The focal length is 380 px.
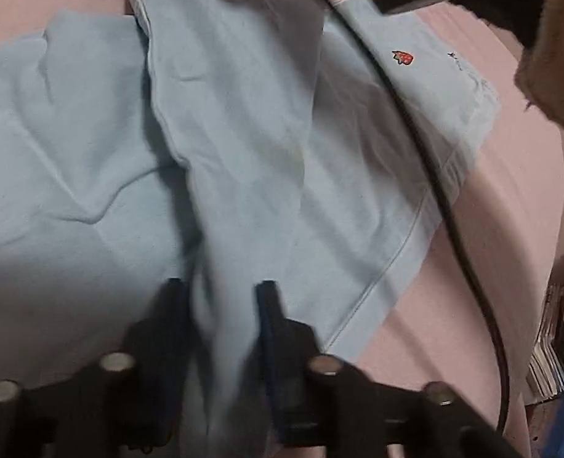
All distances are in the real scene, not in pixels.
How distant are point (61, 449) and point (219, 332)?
67mm

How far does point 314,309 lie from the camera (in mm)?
153

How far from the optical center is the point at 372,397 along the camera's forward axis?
0.073 meters

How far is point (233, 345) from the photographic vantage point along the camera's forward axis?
4.47 inches

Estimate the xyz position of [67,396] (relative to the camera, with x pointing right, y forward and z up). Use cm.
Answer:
(-4.5, 6.7, -3.8)

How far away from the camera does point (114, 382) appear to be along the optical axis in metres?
0.072

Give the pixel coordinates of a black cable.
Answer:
(428,164)

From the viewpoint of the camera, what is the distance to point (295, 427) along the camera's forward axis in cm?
7.3

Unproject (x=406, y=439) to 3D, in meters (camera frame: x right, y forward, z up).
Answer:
(0.030, 0.074, -0.049)

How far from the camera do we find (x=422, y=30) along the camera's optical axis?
0.311 m

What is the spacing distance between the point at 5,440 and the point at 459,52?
43.6 centimetres

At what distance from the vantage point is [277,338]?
0.329 ft

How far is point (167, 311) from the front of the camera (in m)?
0.101
